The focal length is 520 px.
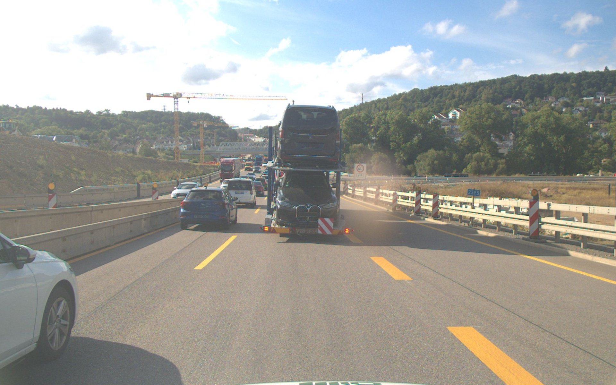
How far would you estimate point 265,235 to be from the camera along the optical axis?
54.4 feet

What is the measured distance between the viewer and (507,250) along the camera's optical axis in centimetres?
1340

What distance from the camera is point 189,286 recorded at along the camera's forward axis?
8.04m

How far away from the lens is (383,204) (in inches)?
1515

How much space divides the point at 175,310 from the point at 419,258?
6432 millimetres

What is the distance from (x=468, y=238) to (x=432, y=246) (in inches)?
113

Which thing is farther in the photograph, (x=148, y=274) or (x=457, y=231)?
(x=457, y=231)

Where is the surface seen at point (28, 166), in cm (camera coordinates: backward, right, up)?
(-4065, -2231, 169)

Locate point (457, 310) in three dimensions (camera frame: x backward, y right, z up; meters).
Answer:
(-6.65, 1.85, -1.48)

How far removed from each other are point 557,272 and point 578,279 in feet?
2.36

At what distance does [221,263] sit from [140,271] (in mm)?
1687

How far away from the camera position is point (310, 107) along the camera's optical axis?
15004 mm

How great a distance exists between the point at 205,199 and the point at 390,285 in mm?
10539

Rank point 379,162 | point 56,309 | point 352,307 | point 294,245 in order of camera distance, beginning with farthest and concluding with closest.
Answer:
point 379,162, point 294,245, point 352,307, point 56,309

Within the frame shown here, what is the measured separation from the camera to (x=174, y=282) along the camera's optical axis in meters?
8.34

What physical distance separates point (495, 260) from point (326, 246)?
442cm

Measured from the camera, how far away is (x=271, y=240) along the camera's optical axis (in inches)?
588

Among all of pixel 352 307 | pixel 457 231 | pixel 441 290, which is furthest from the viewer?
pixel 457 231

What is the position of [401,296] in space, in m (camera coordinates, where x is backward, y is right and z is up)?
(-7.42, 1.26, -1.46)

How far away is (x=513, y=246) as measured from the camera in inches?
559

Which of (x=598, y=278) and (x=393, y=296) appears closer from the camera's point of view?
(x=393, y=296)

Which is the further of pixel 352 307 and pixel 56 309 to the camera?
pixel 352 307

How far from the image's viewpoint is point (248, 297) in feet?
23.8
